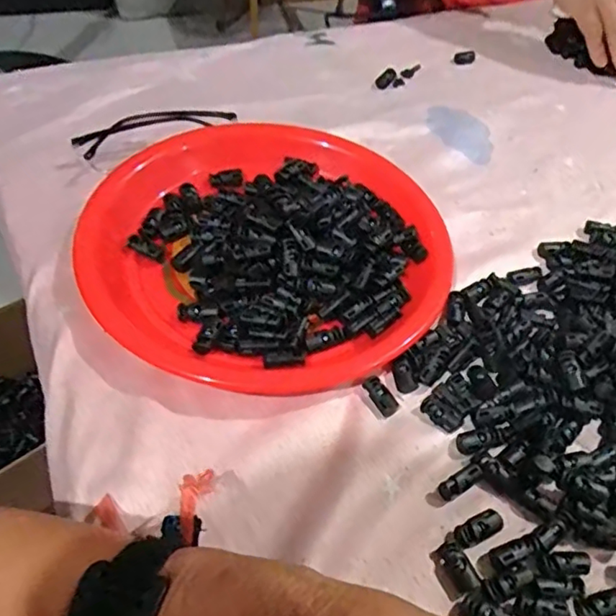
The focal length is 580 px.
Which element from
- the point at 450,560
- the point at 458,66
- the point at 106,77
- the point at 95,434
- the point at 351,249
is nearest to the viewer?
the point at 450,560

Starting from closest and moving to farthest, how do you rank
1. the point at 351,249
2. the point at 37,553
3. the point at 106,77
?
the point at 37,553
the point at 351,249
the point at 106,77

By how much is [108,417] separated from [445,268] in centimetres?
24.9

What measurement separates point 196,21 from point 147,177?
1511mm

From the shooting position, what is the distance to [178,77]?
0.607 meters

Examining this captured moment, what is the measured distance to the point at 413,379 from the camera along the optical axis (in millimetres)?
375

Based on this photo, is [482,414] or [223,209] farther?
[223,209]

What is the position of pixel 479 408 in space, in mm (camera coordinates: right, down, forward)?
(110, 64, 357)

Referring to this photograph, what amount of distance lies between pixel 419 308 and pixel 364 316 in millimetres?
38

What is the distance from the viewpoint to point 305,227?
420 mm

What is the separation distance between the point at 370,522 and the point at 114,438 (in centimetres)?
15.8

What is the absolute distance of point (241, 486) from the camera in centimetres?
32.4

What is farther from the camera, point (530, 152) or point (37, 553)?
point (530, 152)

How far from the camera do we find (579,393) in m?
0.351

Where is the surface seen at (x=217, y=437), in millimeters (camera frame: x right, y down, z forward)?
(-54, 78, 342)

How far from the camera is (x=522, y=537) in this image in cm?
30.6

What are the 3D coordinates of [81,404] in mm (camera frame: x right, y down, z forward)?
(-140, 61, 362)

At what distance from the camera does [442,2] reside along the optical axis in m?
0.782

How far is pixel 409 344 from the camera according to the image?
14.72 inches

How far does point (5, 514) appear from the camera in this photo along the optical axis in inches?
10.38

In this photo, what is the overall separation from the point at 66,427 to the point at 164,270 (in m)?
0.130

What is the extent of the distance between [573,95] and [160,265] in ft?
1.602

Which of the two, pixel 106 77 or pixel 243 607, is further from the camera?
pixel 106 77
